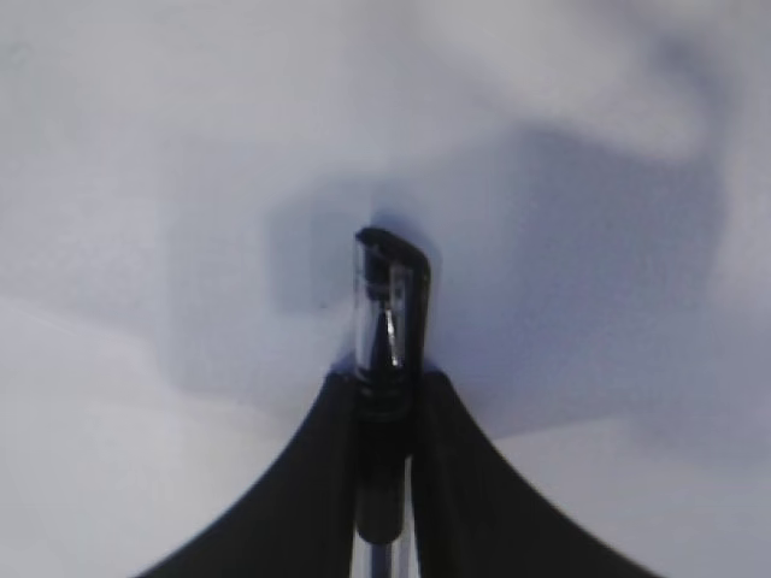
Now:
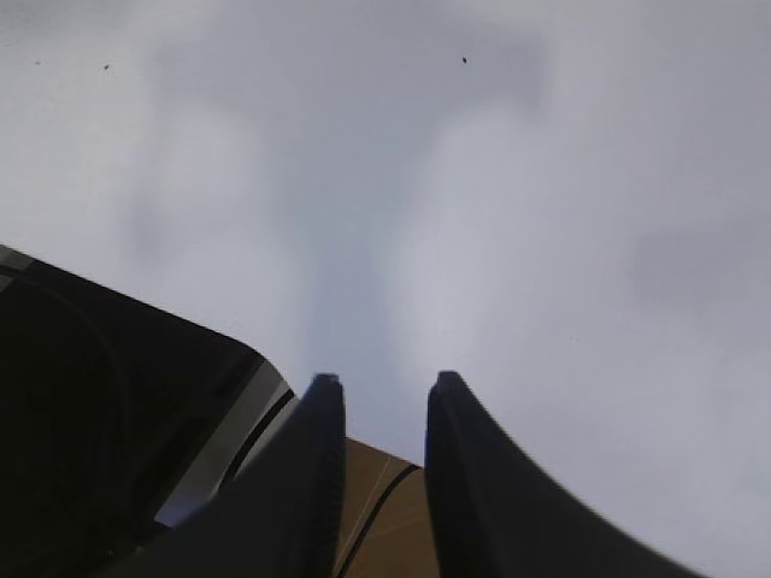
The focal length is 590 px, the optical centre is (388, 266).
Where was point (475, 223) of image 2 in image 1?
out of view
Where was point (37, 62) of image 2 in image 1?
out of view
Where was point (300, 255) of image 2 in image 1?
out of view
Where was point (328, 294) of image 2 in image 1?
out of view
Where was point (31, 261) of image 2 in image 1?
out of view
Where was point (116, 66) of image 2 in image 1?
out of view
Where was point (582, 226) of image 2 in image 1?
out of view
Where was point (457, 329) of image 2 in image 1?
out of view
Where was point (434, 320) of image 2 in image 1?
out of view
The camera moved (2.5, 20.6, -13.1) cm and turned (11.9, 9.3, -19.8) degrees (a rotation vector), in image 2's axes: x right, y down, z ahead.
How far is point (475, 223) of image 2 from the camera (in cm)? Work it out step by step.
Match in image 1: out of view, so can't triangulate
Depth ~ 27.0 cm
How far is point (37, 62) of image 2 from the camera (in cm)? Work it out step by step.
Match in image 1: out of view, so can't triangulate
Depth ~ 25.5 cm
